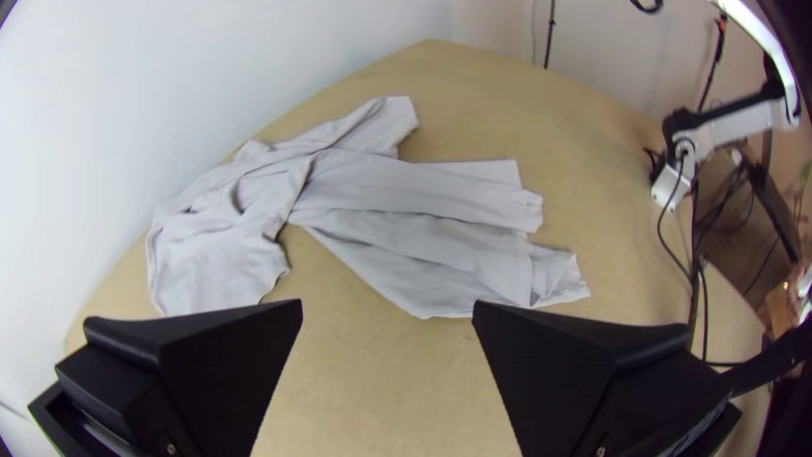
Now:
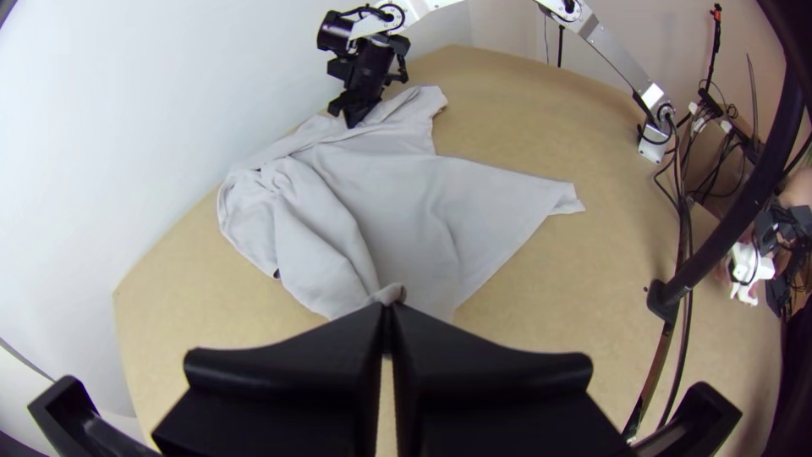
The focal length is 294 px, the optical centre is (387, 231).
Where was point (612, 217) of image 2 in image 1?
[620, 301]
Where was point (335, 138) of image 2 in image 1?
[273, 173]
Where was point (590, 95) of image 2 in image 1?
[593, 112]
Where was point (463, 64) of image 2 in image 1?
[441, 65]
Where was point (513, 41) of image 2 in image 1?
[497, 34]
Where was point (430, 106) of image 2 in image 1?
[395, 127]
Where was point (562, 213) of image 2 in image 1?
[561, 302]
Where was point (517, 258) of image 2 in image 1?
hidden
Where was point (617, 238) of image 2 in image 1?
hidden
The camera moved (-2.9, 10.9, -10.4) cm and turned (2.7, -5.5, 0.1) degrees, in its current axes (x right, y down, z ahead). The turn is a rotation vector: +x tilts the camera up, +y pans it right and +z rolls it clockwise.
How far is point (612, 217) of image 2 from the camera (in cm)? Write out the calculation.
Same point in image 1: (620, 301)
Lens distortion: too large to triangulate
Depth by eye ≈ 31.8 cm
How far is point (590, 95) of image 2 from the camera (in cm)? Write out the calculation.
Same point in image 1: (593, 112)
Lens distortion: too large to triangulate
Depth by eye ≈ 52.6 cm
